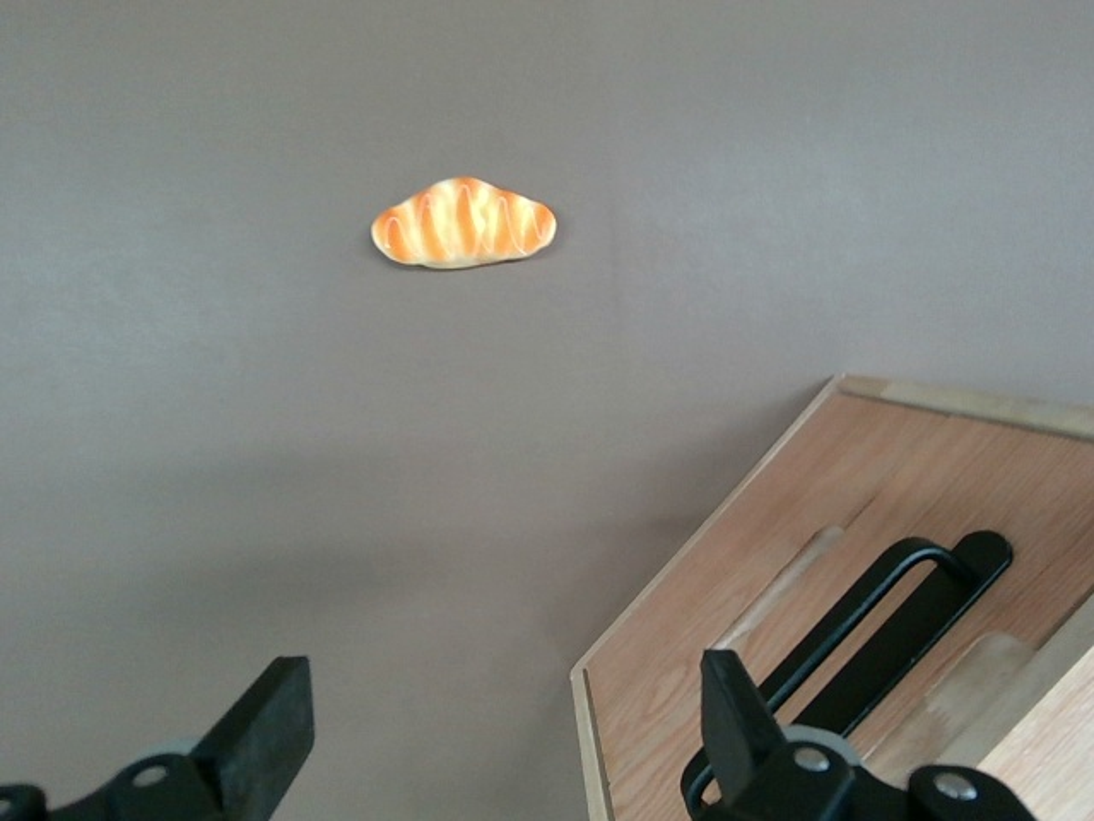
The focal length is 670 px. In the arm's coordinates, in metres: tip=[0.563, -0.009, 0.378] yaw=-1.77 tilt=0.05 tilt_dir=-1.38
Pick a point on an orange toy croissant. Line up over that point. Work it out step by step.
Orange toy croissant: pixel (464, 224)
Spot straight below the gripper: (513, 418)
Error right in the image ≈ -0.032 m
Error up in the image ≈ 0.144 m
Image right, in the arm's axes = (cos(yaw), sin(yaw)) = (cos(-1.77), sin(-1.77)) = (-0.198, -0.980)
Image up, in the arm's axes = (-sin(yaw), cos(yaw)) = (0.980, -0.198)
Move = error right * image right + error up * image up = -0.032 * (-0.198, -0.980) + 0.144 * (0.980, -0.198) = (0.147, 0.003) m
Goal = tip + move = (0.563, -0.009) + (0.147, 0.003) = (0.710, -0.006) m
Length of the move = sqrt(0.147^2 + 0.003^2) = 0.147 m
Lined up before moving (within 0.02 m)? 0.147 >= 0.02, so no
